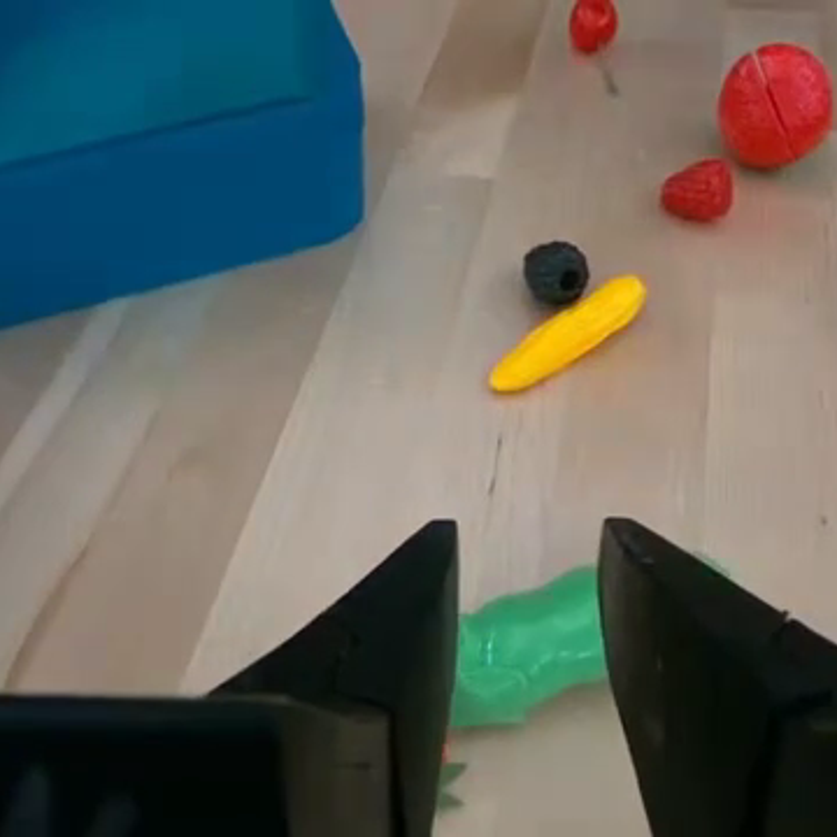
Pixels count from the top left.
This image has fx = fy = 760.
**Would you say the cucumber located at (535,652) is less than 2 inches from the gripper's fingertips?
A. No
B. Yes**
A

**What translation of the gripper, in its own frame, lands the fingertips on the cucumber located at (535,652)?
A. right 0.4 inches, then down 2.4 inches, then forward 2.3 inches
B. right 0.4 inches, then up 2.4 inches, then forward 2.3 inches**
A

